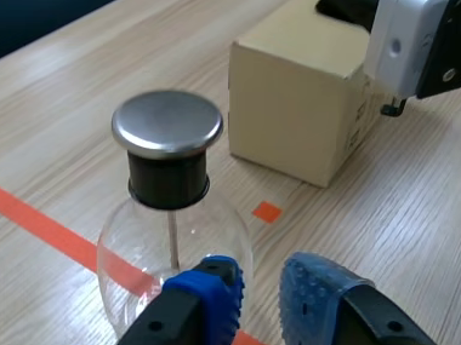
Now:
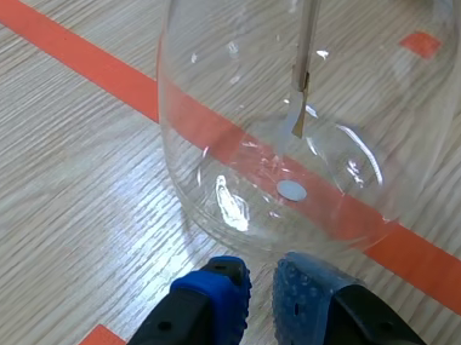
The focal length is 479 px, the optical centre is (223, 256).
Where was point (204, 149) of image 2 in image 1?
[129, 290]
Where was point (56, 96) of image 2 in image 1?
[32, 259]
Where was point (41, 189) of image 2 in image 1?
[27, 324]
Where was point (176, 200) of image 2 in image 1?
[112, 326]
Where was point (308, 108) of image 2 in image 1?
[193, 260]
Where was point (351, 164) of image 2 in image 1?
hidden
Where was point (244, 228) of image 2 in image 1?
hidden
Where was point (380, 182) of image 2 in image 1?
hidden
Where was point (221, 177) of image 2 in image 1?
[139, 310]
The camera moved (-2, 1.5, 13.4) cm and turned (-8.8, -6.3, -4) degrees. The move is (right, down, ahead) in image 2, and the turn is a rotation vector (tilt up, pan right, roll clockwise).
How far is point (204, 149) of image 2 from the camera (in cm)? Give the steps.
Same point in image 1: (129, 290)
Lens distortion: small
With the camera's turn undone = (129, 290) rotated by (8.8, 6.3, 4) degrees = (183, 212)
Parallax in y = 212 − 149 = 63 px
Pixels from centre = 212 − 256 = -44 px
Depth = (focal length × move down − pixels from centre × move ahead) ÷ parallax = (479 × 1.5 − (-44) × 13.4) ÷ 63 = (718.5 − (-589.6)) ÷ 63 = 1308.1 ÷ 63 = 20.8 cm
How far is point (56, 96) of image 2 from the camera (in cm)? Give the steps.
Same point in image 1: (32, 259)
Lens distortion: small
With the camera's turn undone = (32, 259) rotated by (8.8, 6.3, 4) degrees = (92, 175)
Parallax in y = 175 − 96 = 79 px
Pixels from centre = 175 − 256 = -81 px
Depth = (focal length × move down − pixels from centre × move ahead) ÷ parallax = (479 × 1.5 − (-81) × 13.4) ÷ 79 = (718.5 − (-1085.4)) ÷ 79 = 1803.9 ÷ 79 = 22.8 cm
